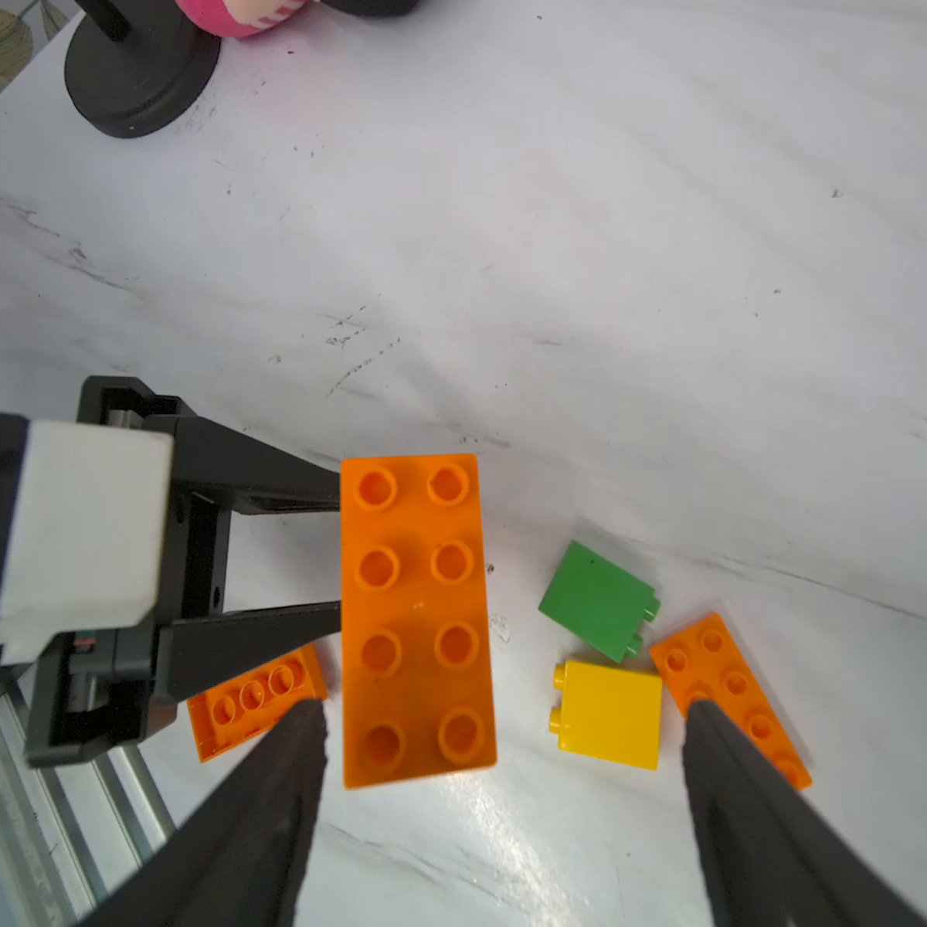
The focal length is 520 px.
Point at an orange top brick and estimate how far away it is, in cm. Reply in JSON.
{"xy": [415, 617], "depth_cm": 10.9}
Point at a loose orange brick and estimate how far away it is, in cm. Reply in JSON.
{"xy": [718, 667], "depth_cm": 20.5}
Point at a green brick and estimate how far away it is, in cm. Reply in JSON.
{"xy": [597, 596], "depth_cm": 21.4}
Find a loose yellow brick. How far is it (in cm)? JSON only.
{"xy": [609, 714], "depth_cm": 20.4}
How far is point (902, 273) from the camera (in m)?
0.230
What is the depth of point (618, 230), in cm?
26.1
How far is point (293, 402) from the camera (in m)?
0.280
